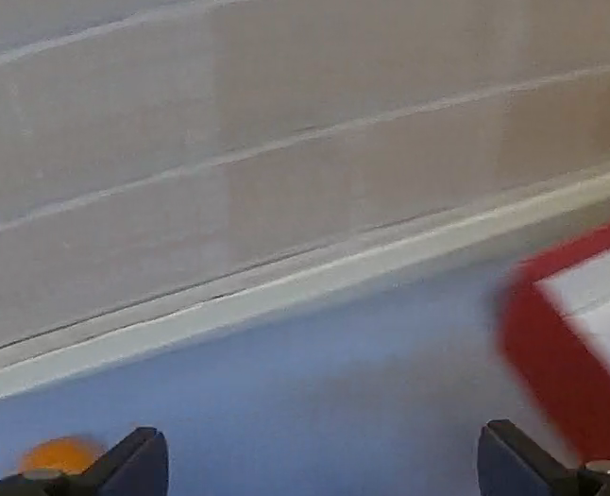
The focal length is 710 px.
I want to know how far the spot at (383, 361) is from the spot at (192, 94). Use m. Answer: roughly 0.164 m
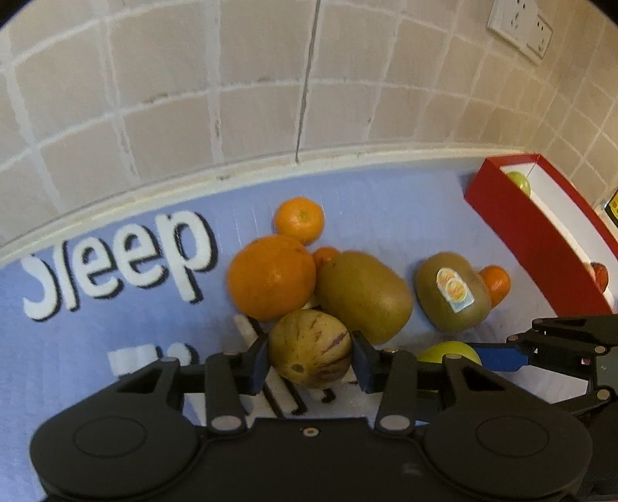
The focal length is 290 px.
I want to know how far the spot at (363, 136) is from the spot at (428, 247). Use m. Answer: roughly 0.131 m
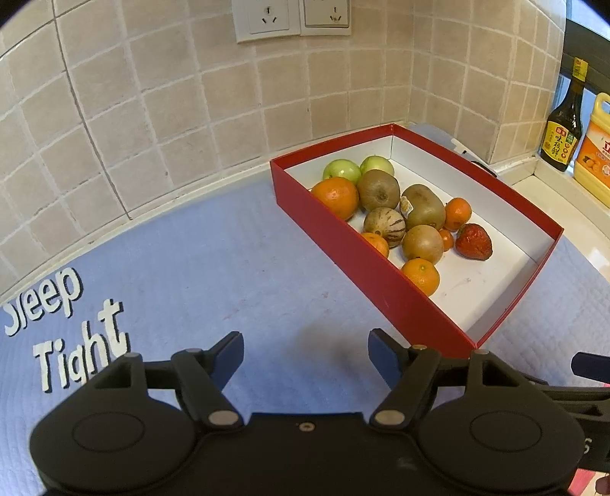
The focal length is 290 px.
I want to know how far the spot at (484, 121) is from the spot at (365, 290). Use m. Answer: roughly 0.343 m
